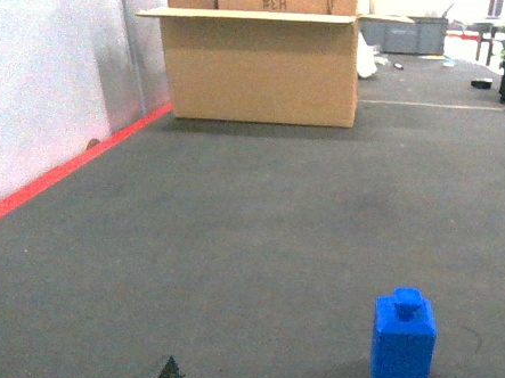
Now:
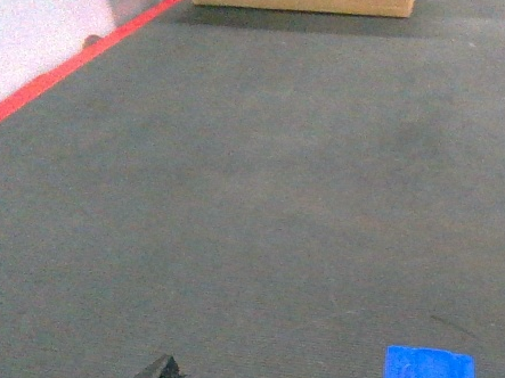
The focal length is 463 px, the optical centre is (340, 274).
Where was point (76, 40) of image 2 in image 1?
[81, 143]
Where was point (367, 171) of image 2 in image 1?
[337, 225]
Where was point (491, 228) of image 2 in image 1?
[432, 256]
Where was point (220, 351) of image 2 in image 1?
[250, 333]
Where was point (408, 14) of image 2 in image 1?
[351, 125]
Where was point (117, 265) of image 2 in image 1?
[158, 287]
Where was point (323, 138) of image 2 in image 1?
[299, 205]
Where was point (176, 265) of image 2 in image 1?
[204, 286]
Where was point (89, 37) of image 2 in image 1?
[91, 140]
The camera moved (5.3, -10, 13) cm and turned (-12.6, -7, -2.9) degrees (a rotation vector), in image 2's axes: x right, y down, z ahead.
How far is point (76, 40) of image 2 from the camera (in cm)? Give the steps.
In image 1: (81, 143)
Lens distortion: small
Without the rotation = (81, 143) rotated by (12.6, 7, 2.9) degrees = (141, 23)
Parallax in x = 141 - 76 = 65 px
Pixels from centre = 141 - 340 = -199 px
Depth = (focal length · move right - pixels from centre · move ahead) / parallax = (463 · 5.3 - (-199) · 13) / 65 = (2453.9 - (-2587)) / 65 = 5040.9 / 65 = 77.6 cm
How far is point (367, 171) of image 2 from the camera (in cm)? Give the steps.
In image 1: (337, 225)
Lens distortion: small
Without the rotation = (337, 225) rotated by (12.6, 7, 2.9) degrees = (401, 118)
Parallax in y = 118 - 171 = -53 px
Pixels from centre = 118 - 274 = -156 px
Depth = (focal length · move down - pixels from centre · move ahead) / parallax = (463 · (-10) - (-156) · 13) / (-53) = (-4630 - (-2028)) / (-53) = -2602 / (-53) = 49.1 cm
